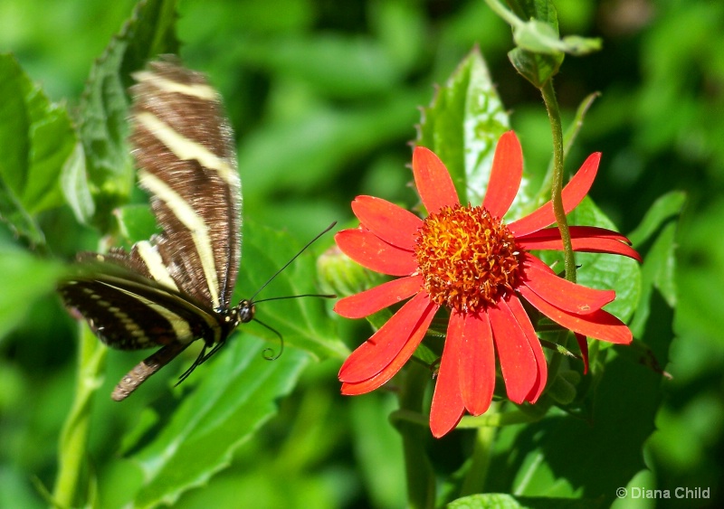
Query: I'd like to know the distance between the flower stem @ (x=558, y=177) and the red flower @ (x=471, y=286). No need to be exact.
Result: distance from the flower stem @ (x=558, y=177) to the red flower @ (x=471, y=286) is roughly 0.04 meters
Query: Of the two, the flower stem @ (x=558, y=177) and the zebra longwing butterfly @ (x=188, y=238), which one is farther back?
Result: Checking the flower stem @ (x=558, y=177) against the zebra longwing butterfly @ (x=188, y=238), the farther from the camera turns out to be the zebra longwing butterfly.
Query: Determine the distance from point (x=260, y=283) to point (x=467, y=215). No need to be exact.
Result: Measured point to point, point (x=260, y=283) and point (x=467, y=215) are 0.04 meters apart.
Query: From where this photo was taken, how far away is the red flower @ (x=471, y=286)? No need to be exact.
Result: The range from the camera to the red flower @ (x=471, y=286) is 0.21 meters.
Query: From the camera, how far is point (x=66, y=171)? No need to be exact.
Result: The camera is separated from point (x=66, y=171) by 0.23 meters.
Query: What's the camera's distance to point (x=141, y=52)? No need to be exact.
Result: The z-distance from the camera to point (x=141, y=52) is 0.23 meters.
Query: depth of point (x=467, y=215)
No need to be exact.
Result: The camera sees point (x=467, y=215) at a depth of 0.22 meters.
Query: Give the depth of point (x=260, y=283) relative to the camera. No need to be exact.
Result: Along the camera's viewing axis, point (x=260, y=283) is 0.23 meters out.
